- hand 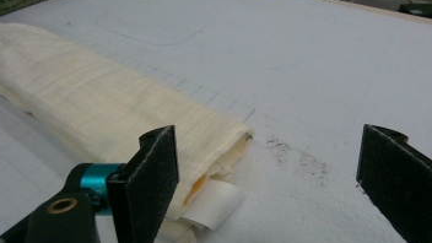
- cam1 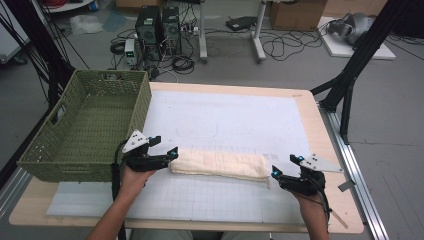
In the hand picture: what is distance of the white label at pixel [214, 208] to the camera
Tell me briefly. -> 0.158 m from the camera.
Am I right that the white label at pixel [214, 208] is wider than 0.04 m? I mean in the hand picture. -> No
